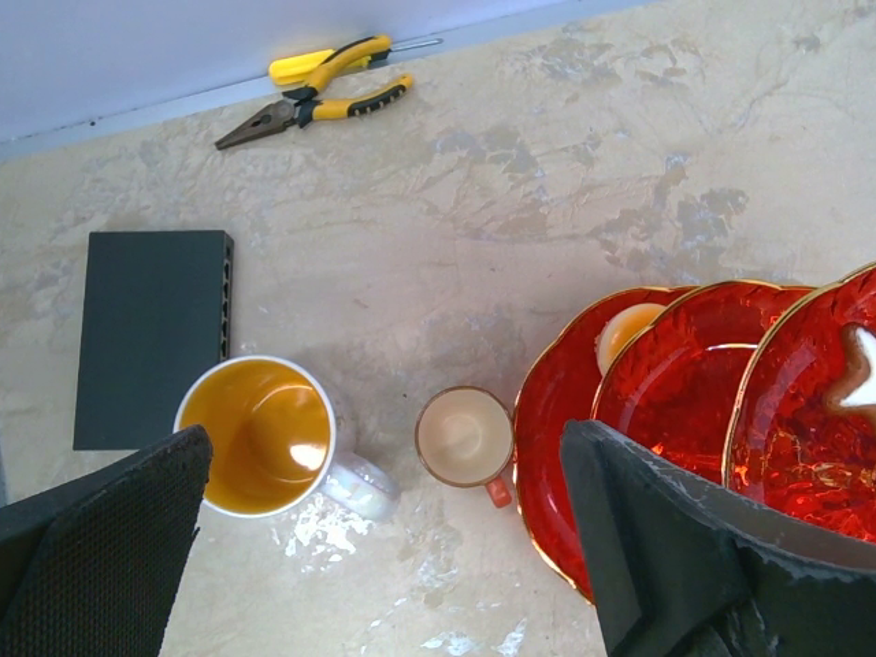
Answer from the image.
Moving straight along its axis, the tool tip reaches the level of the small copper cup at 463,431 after 131 mm.
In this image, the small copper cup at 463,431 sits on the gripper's right.
